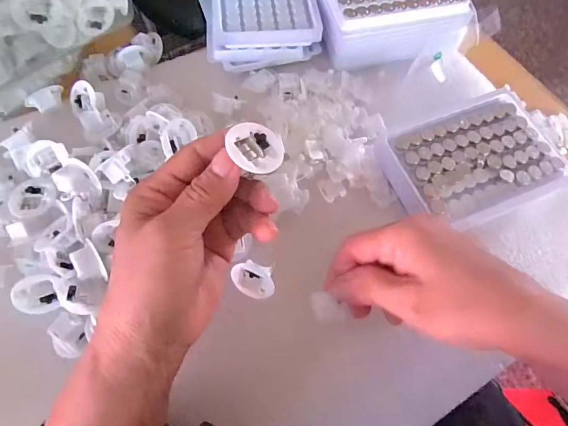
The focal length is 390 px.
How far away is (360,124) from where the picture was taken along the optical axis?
0.350 metres

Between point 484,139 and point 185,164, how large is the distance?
0.235 metres

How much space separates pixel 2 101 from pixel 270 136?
0.263m

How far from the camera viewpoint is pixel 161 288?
197mm

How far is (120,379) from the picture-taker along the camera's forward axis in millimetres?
196

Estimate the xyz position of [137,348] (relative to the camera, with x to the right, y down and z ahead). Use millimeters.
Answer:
(-72, 66, 196)

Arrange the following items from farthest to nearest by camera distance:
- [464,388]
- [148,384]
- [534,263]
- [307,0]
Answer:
[307,0] → [534,263] → [464,388] → [148,384]

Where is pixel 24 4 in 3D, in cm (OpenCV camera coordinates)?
(-18.5, -14.8, 27.3)

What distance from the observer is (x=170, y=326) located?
207 mm

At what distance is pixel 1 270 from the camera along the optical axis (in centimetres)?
27.5

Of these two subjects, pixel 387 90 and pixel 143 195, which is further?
pixel 387 90

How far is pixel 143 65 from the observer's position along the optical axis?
1.175 ft

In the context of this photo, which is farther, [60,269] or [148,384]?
[60,269]

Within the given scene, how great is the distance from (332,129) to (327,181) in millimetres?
47

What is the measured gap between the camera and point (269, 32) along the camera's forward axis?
1.139 ft

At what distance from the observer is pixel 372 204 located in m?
0.319

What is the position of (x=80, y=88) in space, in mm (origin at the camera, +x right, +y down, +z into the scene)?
(-177, -109, 337)

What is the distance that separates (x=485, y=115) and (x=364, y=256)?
180 millimetres

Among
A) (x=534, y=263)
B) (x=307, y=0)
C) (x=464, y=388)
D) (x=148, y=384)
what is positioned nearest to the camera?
(x=148, y=384)

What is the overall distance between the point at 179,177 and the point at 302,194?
0.122 metres

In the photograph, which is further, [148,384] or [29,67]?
[29,67]

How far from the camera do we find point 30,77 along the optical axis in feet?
1.079

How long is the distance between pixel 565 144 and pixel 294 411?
0.341 m
